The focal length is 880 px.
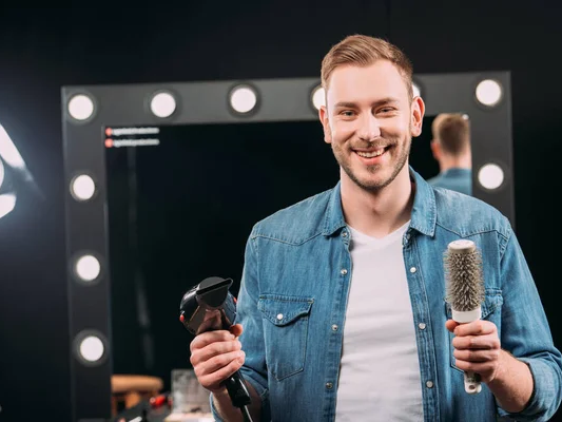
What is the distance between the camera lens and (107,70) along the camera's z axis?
2738 mm

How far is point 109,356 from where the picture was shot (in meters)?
2.35

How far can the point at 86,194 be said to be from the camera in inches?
93.3

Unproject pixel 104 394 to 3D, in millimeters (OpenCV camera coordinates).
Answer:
(-473, 491, 2358)

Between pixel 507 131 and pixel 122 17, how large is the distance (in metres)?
1.24

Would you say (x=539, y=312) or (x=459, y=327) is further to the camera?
(x=539, y=312)

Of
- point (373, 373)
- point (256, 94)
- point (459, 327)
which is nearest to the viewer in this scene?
point (459, 327)

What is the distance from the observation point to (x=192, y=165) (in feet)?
7.64

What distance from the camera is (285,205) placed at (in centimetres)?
230

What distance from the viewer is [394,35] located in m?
2.64

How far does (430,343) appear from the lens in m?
1.42

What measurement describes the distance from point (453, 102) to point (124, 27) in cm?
108

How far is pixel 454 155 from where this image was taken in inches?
89.8

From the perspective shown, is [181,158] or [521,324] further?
[181,158]

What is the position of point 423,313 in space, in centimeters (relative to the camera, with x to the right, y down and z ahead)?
(23, 17, 144)

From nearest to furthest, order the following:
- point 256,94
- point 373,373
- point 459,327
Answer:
point 459,327
point 373,373
point 256,94

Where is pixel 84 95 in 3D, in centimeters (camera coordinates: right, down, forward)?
(-53, -31, 236)

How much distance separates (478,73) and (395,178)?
3.01ft

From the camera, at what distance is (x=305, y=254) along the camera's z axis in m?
1.57

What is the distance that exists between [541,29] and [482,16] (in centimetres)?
18

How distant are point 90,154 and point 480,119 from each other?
104 centimetres

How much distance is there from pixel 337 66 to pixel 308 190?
84 cm

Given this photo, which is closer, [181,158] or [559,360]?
[559,360]
